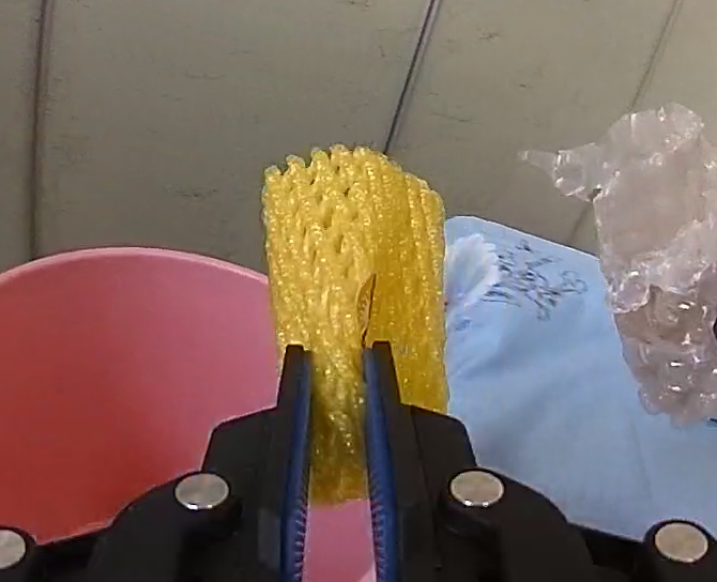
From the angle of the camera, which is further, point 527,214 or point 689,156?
point 527,214

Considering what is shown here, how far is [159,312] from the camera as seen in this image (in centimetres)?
35.1

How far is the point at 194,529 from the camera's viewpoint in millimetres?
78

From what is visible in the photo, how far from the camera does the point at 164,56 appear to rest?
1.901 ft

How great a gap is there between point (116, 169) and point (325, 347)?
0.587 metres

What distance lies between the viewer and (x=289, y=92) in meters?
0.660

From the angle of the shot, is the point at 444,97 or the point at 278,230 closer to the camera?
the point at 278,230

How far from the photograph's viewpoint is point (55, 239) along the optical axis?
2.172 feet

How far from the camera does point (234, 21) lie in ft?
1.918

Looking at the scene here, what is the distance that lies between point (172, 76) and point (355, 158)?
0.514 metres

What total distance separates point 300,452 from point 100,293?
0.267 metres

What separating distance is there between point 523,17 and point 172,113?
1.375 feet

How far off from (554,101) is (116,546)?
84.6 centimetres

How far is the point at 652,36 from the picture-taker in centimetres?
81.4

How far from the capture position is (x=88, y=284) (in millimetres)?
325

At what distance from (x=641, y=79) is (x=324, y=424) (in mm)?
908

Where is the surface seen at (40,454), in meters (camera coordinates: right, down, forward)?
(-0.176, 0.097, 0.333)

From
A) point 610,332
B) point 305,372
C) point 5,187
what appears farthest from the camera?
point 5,187

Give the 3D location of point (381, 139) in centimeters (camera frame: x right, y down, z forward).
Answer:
(2.7, -17.4, 74.9)

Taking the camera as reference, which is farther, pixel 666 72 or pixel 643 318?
pixel 666 72

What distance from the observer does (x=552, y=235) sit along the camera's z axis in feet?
3.303

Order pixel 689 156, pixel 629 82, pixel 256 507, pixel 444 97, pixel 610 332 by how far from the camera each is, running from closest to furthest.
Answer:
pixel 256 507 → pixel 689 156 → pixel 610 332 → pixel 444 97 → pixel 629 82

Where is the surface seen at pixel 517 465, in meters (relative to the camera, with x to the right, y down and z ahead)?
(0.076, 0.086, 0.305)
